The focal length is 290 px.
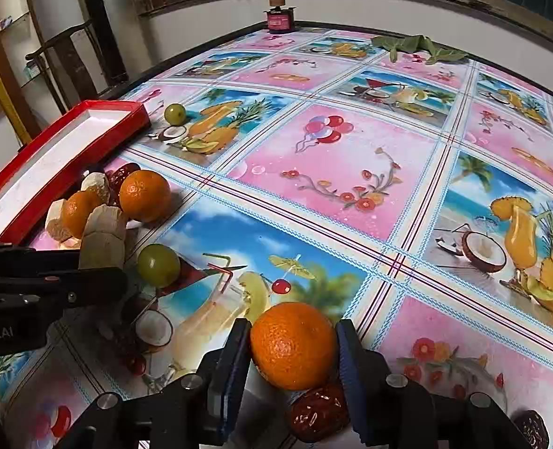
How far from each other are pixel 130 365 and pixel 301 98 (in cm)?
28.2

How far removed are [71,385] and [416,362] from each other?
0.19 m

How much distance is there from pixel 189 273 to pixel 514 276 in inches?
7.75

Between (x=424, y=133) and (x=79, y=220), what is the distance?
28.8cm

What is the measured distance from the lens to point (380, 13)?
3.110 feet

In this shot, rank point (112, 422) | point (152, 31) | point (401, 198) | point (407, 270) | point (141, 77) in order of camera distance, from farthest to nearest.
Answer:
point (152, 31) → point (141, 77) → point (401, 198) → point (407, 270) → point (112, 422)

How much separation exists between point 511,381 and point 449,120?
9.61 inches

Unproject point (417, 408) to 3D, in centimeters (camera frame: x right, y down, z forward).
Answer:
(3.6, 4.7, 5.7)

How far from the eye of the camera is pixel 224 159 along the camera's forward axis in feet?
0.74

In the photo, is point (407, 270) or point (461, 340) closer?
point (461, 340)

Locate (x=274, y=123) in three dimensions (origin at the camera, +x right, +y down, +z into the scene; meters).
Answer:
(-0.003, -0.094, 0.255)

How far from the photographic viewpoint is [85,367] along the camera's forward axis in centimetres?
12.4

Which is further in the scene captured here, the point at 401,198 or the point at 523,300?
the point at 401,198

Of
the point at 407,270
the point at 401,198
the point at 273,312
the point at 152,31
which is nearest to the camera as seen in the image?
the point at 273,312

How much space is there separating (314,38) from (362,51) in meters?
0.12

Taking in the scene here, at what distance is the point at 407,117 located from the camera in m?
0.24

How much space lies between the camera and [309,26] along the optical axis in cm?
56.4

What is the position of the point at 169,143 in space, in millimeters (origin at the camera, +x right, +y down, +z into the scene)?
(-105, -81, 262)

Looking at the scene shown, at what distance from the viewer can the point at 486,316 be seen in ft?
0.39

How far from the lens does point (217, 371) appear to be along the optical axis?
0.266 ft

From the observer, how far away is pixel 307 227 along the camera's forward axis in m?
0.17

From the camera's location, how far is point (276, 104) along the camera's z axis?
28.1 cm

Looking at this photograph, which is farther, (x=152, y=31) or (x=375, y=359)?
(x=152, y=31)
